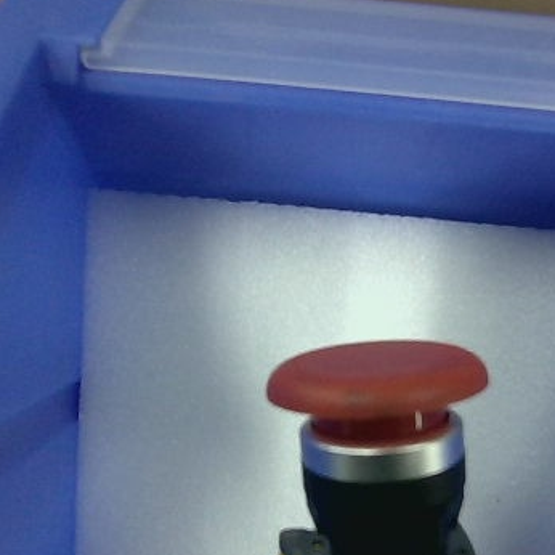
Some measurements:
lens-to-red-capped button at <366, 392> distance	12.9 cm
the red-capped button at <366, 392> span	4.1 cm
